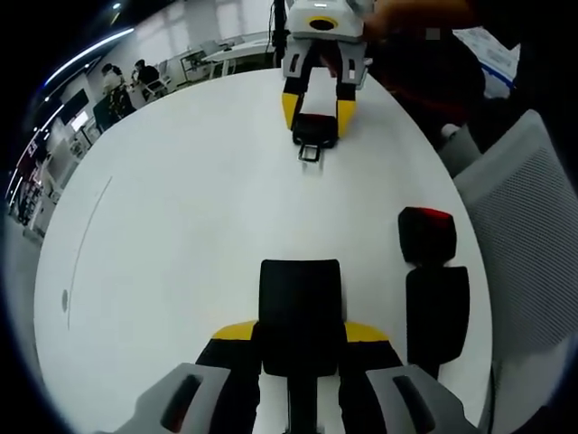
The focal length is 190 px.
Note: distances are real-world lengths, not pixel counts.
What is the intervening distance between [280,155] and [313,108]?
13.2 centimetres

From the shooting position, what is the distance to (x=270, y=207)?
175mm

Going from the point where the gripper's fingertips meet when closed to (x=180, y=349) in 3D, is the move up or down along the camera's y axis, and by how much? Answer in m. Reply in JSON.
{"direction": "down", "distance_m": 0.042}

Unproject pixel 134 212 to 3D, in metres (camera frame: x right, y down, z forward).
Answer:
(-0.210, -0.023, 0.179)

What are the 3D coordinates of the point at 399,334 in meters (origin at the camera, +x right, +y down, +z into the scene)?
(0.082, 0.084, 0.121)

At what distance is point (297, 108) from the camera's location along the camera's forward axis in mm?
196

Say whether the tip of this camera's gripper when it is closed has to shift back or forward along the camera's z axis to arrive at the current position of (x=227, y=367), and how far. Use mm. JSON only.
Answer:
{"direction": "back", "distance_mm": 57}

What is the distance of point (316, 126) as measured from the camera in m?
0.20

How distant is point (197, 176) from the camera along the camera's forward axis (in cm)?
19.8

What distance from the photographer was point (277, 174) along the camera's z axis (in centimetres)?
19.4

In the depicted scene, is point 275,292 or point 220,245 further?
point 220,245

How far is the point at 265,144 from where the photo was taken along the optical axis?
219mm

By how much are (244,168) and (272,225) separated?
0.268ft

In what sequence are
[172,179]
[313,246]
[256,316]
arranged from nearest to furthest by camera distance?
[256,316]
[313,246]
[172,179]

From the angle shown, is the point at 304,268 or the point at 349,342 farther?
the point at 304,268

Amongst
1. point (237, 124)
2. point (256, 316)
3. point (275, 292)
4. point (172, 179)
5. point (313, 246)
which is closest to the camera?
point (275, 292)

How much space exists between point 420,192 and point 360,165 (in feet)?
0.25

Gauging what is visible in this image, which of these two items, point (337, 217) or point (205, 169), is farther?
point (205, 169)

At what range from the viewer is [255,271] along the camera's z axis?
0.485 feet

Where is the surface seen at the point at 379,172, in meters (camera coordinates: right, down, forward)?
(0.094, -0.065, 0.197)

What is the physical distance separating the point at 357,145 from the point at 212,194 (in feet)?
0.60

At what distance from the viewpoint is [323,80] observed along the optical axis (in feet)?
1.12

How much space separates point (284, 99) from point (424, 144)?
222 millimetres

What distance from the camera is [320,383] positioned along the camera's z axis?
0.348ft

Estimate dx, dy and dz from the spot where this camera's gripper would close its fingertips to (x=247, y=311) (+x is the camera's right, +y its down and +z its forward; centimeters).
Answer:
(-4.1, 0.4, 1.7)

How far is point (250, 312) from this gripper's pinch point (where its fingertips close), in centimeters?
4.3

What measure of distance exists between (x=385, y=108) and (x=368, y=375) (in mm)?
385
